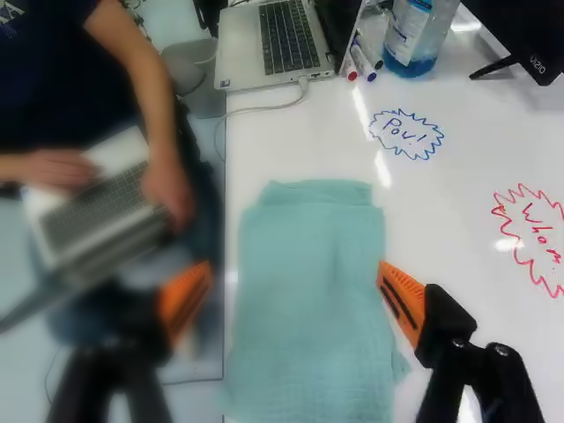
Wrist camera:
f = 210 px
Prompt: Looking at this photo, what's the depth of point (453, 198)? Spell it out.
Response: Two hundred sixty-six millimetres.

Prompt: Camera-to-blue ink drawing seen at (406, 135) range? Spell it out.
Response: Three hundred fourteen millimetres.

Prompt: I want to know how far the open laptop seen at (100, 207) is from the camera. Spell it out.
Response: Four hundred fifty millimetres.

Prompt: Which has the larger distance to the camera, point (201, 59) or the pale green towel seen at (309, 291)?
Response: Point (201, 59).

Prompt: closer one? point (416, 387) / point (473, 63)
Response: Point (416, 387).

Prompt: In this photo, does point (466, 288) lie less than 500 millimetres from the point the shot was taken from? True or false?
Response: True.

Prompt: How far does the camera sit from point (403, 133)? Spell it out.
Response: Three hundred sixteen millimetres.

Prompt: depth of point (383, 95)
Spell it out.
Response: Three hundred fifty-three millimetres.

